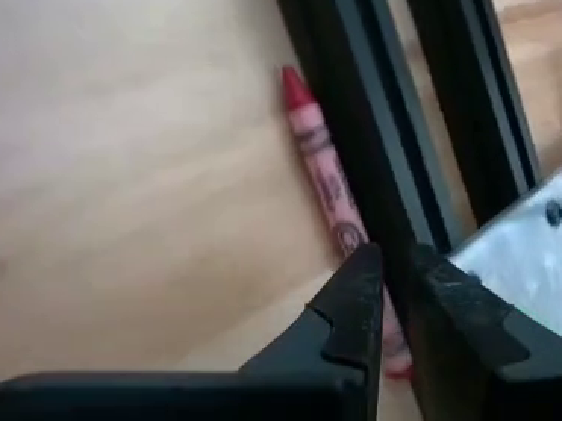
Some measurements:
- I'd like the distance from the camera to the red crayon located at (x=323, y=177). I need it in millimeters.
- 132 mm
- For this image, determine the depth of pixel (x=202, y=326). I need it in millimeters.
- 115 mm
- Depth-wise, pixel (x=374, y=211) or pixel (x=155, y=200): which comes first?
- pixel (x=155, y=200)
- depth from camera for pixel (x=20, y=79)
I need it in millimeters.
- 100 mm
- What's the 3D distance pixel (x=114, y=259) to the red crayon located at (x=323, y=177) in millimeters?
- 55 mm
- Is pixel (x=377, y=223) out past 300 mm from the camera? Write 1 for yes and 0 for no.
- 0
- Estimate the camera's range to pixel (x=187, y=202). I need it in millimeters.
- 116 mm
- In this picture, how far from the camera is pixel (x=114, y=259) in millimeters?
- 107 mm
